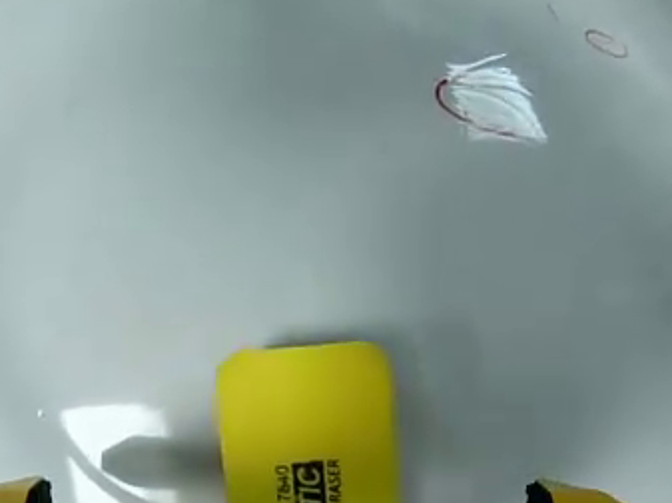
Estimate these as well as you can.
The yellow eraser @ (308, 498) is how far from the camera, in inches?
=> 3.9 inches
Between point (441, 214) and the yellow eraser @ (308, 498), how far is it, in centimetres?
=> 11.0 centimetres
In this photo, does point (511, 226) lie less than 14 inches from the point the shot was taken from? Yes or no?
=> yes
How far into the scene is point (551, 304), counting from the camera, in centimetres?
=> 15.2 centimetres
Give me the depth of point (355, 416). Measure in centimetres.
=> 10.8 centimetres
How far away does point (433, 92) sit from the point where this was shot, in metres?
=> 0.175 metres
